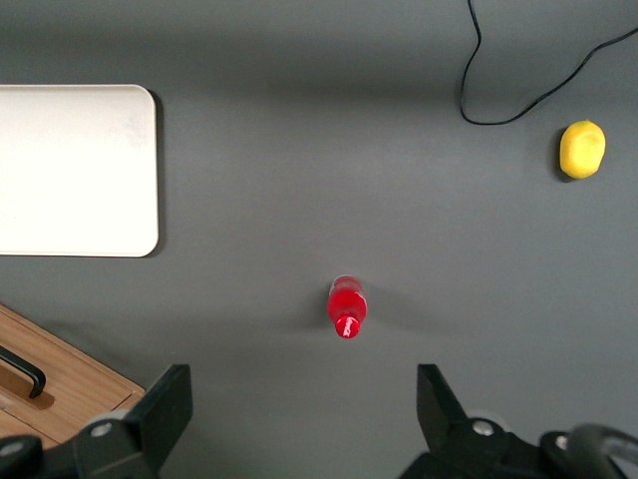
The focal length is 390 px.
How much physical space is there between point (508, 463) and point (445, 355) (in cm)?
56.5

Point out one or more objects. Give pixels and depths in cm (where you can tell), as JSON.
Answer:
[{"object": "loose black cable", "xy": [531, 106]}, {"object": "small red bottle", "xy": [348, 306], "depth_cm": 46.1}, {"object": "yellow lemon", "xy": [581, 150], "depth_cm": 54.2}]

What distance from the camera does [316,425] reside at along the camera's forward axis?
2.082ft

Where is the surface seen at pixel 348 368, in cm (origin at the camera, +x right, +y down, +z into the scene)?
(4.0, 21.0, 62.4)

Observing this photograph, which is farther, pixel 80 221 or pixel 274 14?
pixel 80 221

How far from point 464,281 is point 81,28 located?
0.718 metres

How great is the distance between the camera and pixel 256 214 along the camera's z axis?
23.91 inches

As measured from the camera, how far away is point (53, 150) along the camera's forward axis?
61.0 centimetres

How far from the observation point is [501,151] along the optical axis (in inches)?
23.08

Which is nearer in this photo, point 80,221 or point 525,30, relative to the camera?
point 525,30

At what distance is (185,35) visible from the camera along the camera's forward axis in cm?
58.7

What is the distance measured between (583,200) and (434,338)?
0.315m

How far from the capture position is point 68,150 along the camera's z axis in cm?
61.0

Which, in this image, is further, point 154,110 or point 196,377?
point 196,377

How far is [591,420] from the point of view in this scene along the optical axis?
617 mm

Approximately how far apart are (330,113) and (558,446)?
55.6 centimetres

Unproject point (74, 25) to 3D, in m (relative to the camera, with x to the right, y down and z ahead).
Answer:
(-0.389, -0.333, 0.592)

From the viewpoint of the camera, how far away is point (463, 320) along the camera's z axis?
61.0 cm
